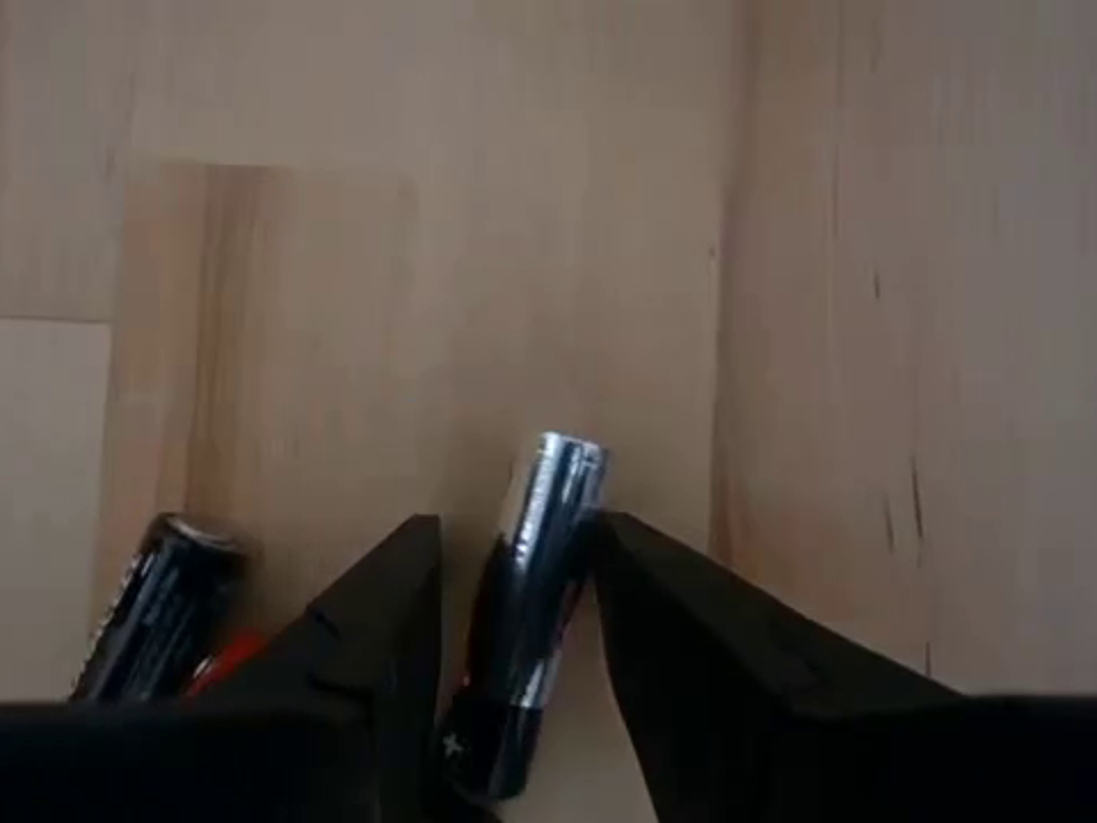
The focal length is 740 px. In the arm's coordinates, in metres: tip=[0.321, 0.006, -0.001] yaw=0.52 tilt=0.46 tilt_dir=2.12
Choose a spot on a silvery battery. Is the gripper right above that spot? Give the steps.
Silvery battery: pixel (526, 600)
Where the gripper would land: (525, 547)
Offset right in the image ~ 0.000 m
Offset up in the image ~ -0.007 m
Image right, in the arm's axes = (cos(yaw), sin(yaw)) = (cos(0.52), sin(0.52)) = (0.868, 0.497)
Image up, in the arm's axes = (-sin(yaw), cos(yaw)) = (-0.497, 0.868)
Move = offset right * image right + offset up * image up = 0.000 * (0.868, 0.497) + (-0.007) * (-0.497, 0.868) = (0.003, -0.006) m
Goal = tip + move = (0.321, 0.006) + (0.003, -0.006) = (0.324, 0.000) m
Length of the move = sqrt(0.003**2 + (-0.006)**2) = 0.007 m
Lined up (within 0.02 m)? 0.007 < 0.02, so yes
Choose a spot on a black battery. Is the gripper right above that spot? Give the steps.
Black battery: pixel (156, 606)
Where the gripper would land: (525, 547)
Offset right in the image ~ -0.051 m
Offset up in the image ~ -0.007 m
Image right, in the arm's axes = (cos(yaw), sin(yaw)) = (cos(0.52), sin(0.52)) = (0.868, 0.497)
Image up, in the arm's axes = (-sin(yaw), cos(yaw)) = (-0.497, 0.868)
Move = offset right * image right + offset up * image up = -0.051 * (0.868, 0.497) + (-0.007) * (-0.497, 0.868) = (-0.041, -0.031) m
Goal = tip + move = (0.321, 0.006) + (-0.041, -0.031) = (0.280, -0.025) m
Length of the move = sqrt((-0.041)**2 + (-0.031)**2) = 0.051 m
Lined up (within 0.02 m)? 0.051 >= 0.02, so no
